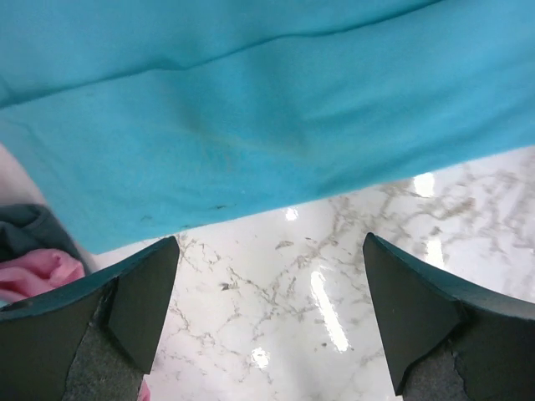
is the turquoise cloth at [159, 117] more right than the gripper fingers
no
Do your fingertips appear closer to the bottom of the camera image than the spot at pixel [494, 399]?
no
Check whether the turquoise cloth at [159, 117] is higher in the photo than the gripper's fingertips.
yes
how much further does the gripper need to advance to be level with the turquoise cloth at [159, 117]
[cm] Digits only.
9.0
